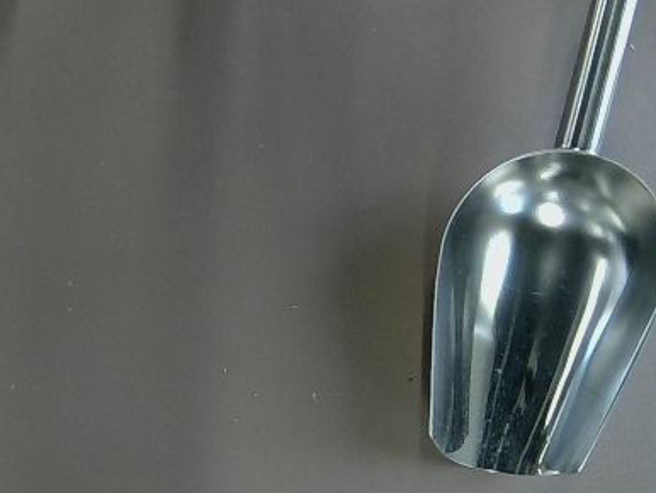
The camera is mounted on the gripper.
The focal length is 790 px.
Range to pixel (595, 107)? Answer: Approximately 13.2 inches
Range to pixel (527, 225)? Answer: Approximately 13.6 inches
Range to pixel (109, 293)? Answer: Approximately 14.3 inches
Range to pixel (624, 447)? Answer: Approximately 14.5 inches
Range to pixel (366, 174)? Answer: Approximately 14.7 inches
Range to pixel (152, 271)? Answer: Approximately 14.4 inches
